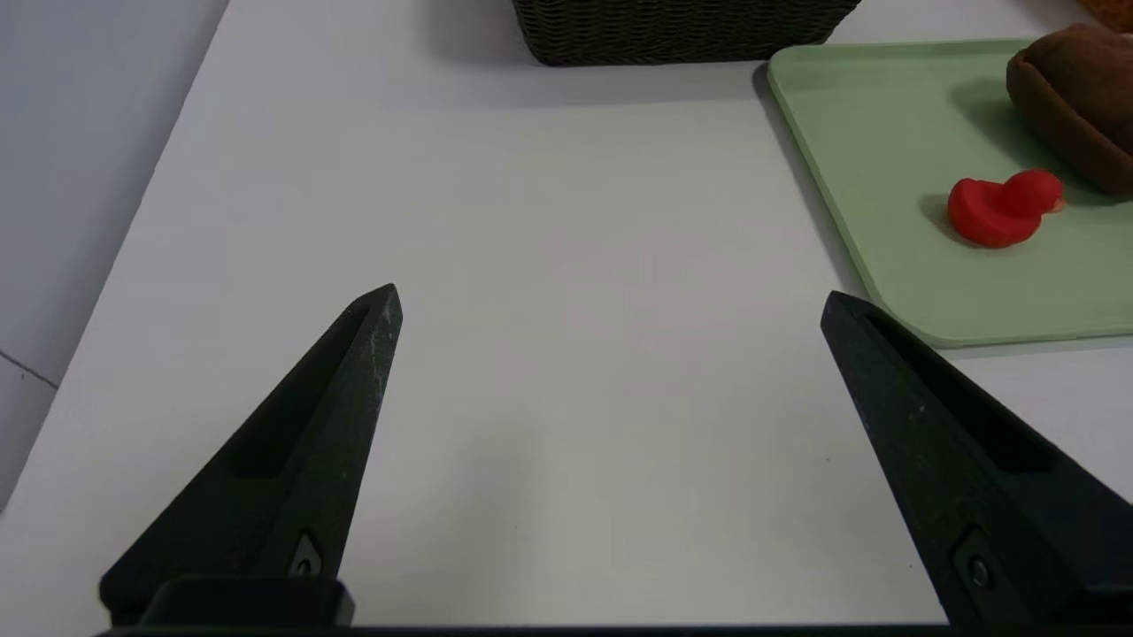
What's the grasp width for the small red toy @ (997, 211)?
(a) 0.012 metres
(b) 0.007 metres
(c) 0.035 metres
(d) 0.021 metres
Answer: (c)
